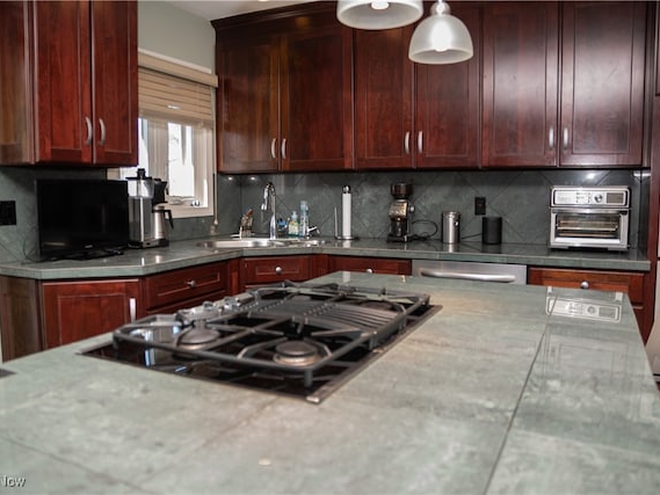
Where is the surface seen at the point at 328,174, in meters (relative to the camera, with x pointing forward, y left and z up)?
(4.20, 0.01, 0.55)

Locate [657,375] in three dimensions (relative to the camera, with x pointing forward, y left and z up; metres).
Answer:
(2.71, -1.59, -0.62)

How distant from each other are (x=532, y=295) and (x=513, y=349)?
0.72 metres

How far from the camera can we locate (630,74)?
305cm

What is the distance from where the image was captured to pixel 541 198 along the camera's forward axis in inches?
142

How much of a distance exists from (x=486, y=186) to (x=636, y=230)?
94 cm

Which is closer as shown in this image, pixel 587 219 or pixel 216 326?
pixel 216 326

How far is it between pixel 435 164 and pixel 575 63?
0.96 metres

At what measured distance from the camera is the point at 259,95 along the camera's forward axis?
4.01m

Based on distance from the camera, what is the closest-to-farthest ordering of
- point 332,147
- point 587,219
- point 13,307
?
point 13,307 → point 587,219 → point 332,147

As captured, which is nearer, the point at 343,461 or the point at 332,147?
the point at 343,461

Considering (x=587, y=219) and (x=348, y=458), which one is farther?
(x=587, y=219)

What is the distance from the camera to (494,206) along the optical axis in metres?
3.72

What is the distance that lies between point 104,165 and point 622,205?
278 cm

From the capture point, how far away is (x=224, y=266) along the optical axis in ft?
10.9

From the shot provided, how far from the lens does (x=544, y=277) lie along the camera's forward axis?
3016mm

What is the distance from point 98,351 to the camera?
1.17m

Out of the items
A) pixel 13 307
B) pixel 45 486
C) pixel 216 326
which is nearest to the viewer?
pixel 45 486

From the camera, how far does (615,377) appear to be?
1.04 m

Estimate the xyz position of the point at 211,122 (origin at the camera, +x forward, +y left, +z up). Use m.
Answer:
(4.16, 0.88, 0.93)

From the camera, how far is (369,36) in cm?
364

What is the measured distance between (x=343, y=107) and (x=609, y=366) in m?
2.90

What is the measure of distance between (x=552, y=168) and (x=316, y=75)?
65.3 inches
